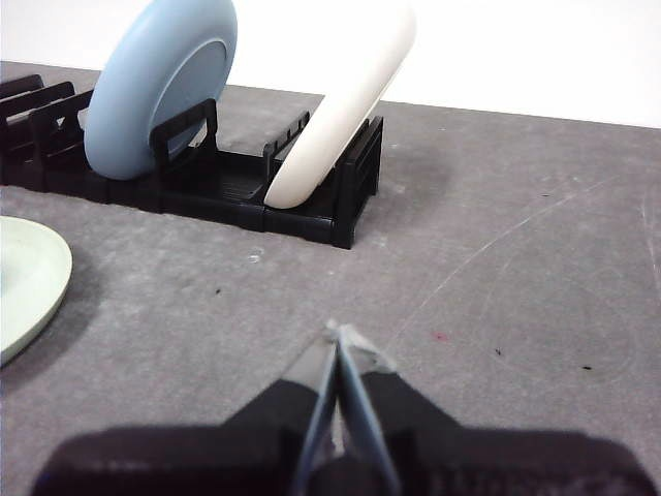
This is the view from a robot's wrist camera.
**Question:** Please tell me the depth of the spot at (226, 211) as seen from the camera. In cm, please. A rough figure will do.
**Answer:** About 41 centimeters

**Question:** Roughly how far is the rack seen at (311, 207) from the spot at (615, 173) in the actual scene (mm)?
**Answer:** About 368 millimeters

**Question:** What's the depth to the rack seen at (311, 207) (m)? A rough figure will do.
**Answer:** About 0.40 meters

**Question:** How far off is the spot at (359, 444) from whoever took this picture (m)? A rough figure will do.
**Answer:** About 0.09 meters

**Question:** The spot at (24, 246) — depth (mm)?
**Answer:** About 344 millimeters

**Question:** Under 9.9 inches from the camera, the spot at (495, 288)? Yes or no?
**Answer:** No

